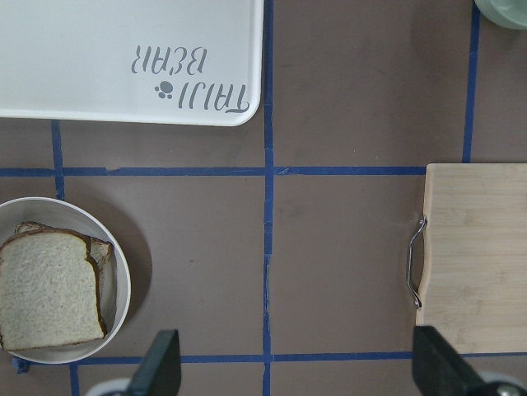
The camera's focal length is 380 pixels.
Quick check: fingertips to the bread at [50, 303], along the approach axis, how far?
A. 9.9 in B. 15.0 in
A
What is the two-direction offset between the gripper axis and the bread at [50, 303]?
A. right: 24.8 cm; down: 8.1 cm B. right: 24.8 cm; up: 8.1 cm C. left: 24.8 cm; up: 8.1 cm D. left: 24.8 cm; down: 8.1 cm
D
